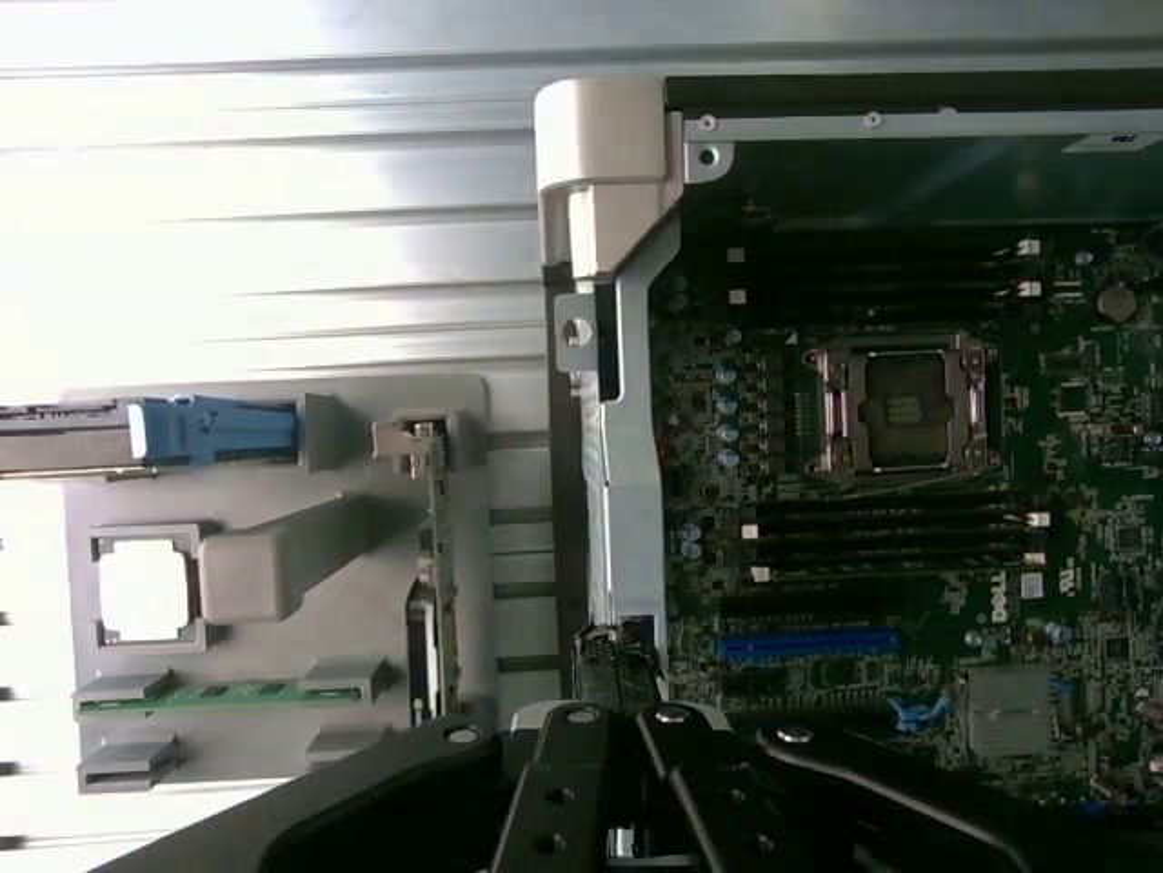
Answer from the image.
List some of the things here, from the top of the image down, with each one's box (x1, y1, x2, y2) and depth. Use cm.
- open computer chassis: [536, 69, 1163, 820]; 35.9 cm
- green computer motherboard: [651, 216, 1163, 817]; 36.4 cm

